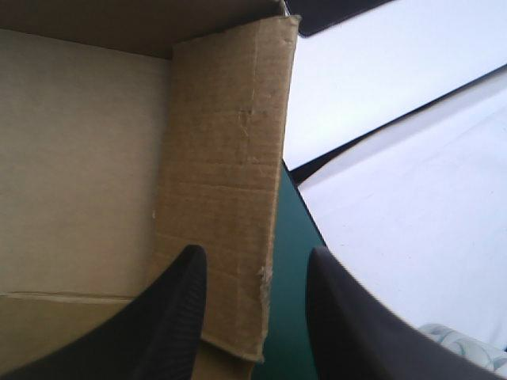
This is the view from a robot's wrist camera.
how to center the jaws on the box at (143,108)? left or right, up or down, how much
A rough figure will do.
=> 81 mm left / 15 mm up
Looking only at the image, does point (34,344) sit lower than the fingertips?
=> yes
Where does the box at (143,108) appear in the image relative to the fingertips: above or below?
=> above
